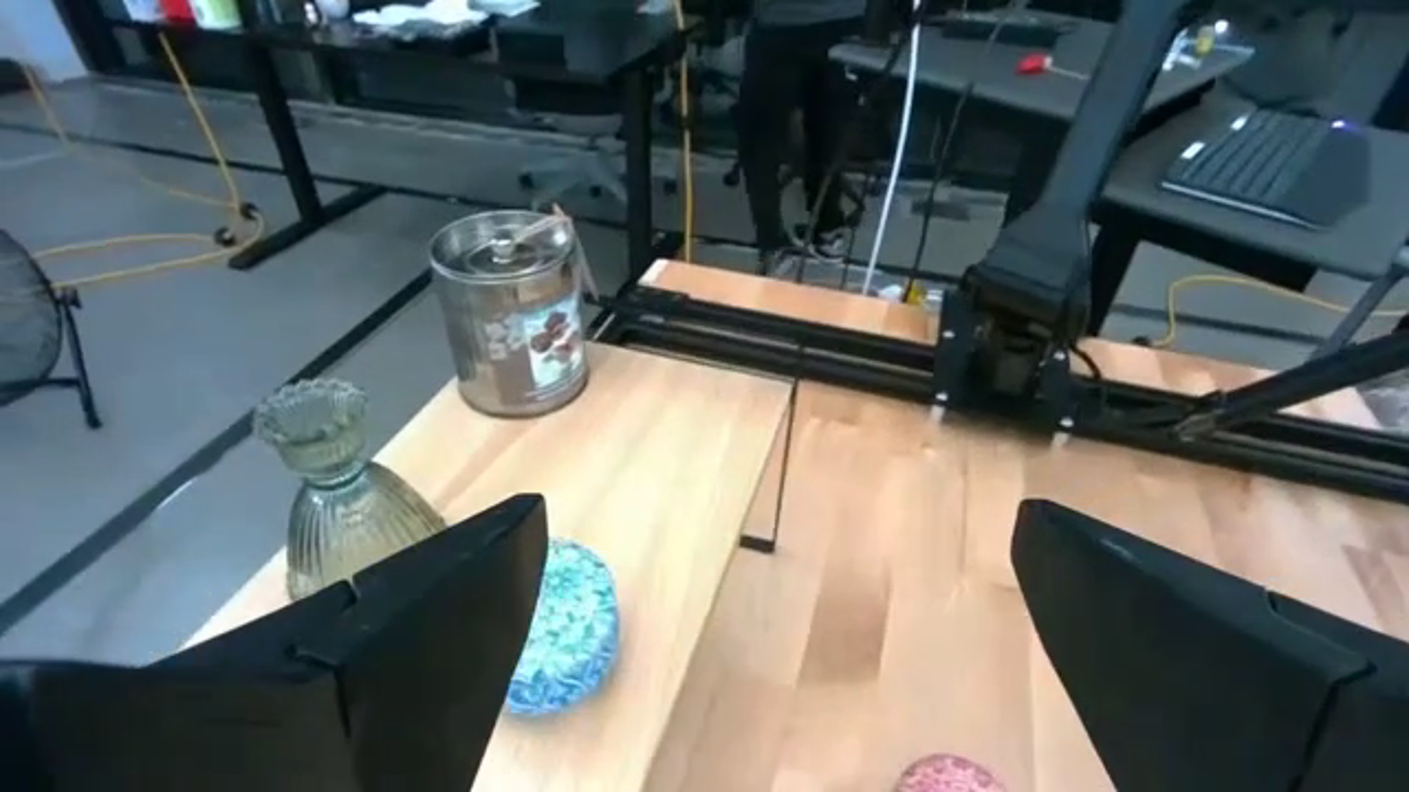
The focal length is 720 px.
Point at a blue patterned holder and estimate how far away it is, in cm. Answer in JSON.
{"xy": [569, 647], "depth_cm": 24.8}
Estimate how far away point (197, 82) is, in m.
3.78
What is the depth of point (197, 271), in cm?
243.8
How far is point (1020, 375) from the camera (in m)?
0.62
